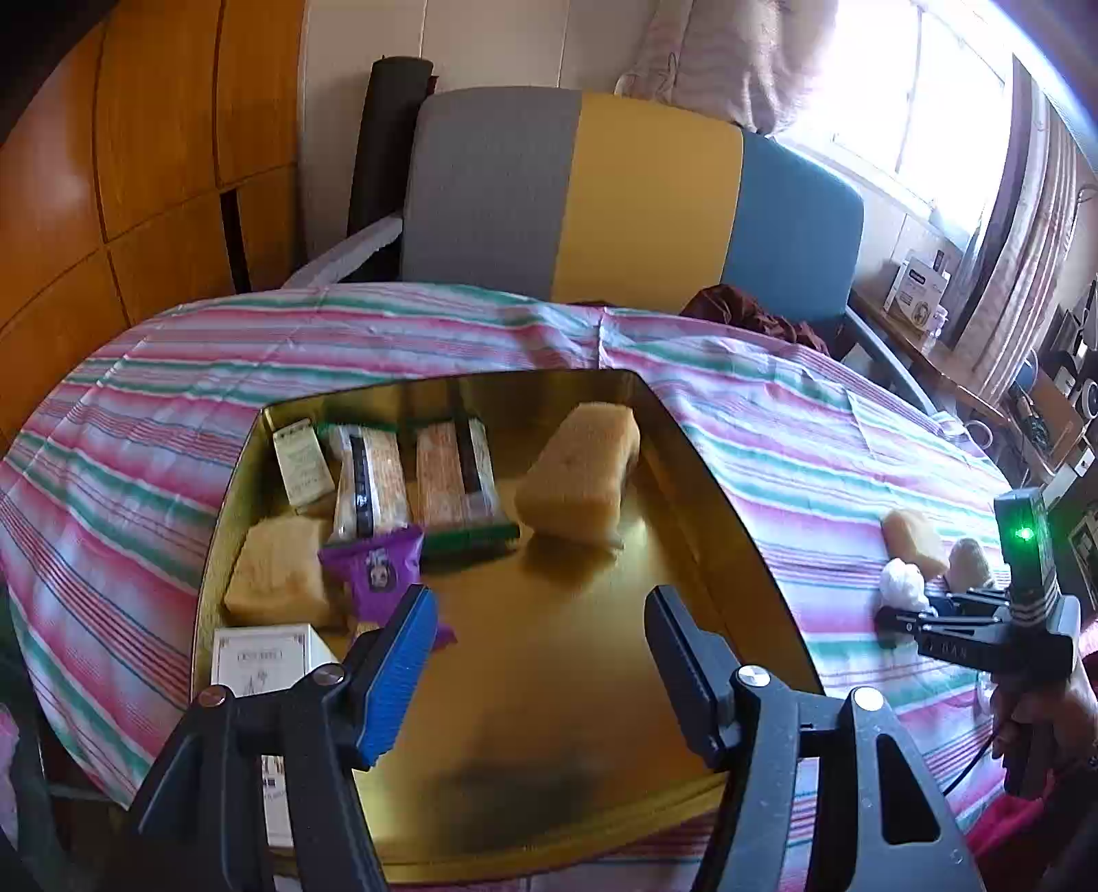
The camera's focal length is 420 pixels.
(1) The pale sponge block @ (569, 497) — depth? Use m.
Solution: around 0.209 m
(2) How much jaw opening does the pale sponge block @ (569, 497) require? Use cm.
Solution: around 4.8 cm
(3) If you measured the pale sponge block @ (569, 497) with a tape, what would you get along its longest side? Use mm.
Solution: around 81 mm
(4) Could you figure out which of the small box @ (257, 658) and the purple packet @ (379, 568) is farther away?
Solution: the purple packet
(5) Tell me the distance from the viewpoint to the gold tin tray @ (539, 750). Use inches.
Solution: around 6.9 in
